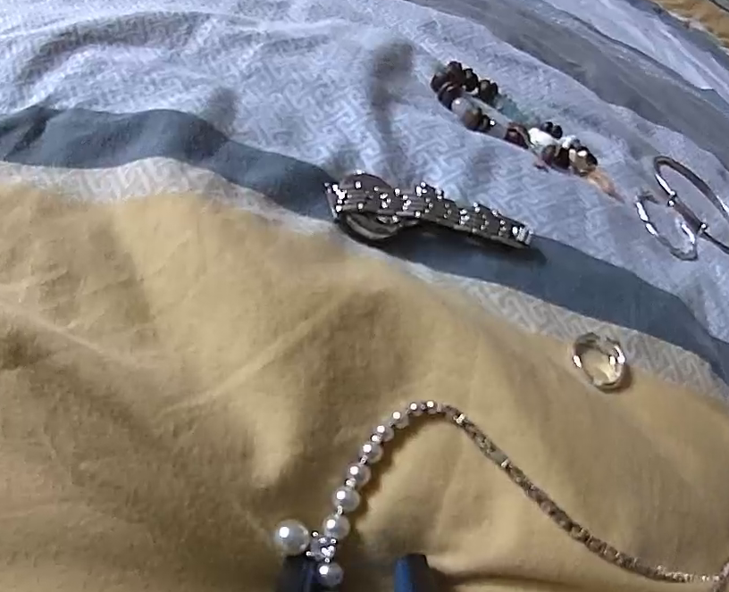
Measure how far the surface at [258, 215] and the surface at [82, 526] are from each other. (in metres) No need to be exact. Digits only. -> 0.09
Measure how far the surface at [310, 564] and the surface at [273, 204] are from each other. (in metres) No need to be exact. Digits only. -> 0.10
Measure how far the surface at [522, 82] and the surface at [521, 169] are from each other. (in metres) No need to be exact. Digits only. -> 0.10
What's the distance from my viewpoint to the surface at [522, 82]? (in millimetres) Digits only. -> 265
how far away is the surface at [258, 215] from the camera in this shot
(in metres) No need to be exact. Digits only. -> 0.14
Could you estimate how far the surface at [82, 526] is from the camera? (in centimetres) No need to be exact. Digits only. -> 8
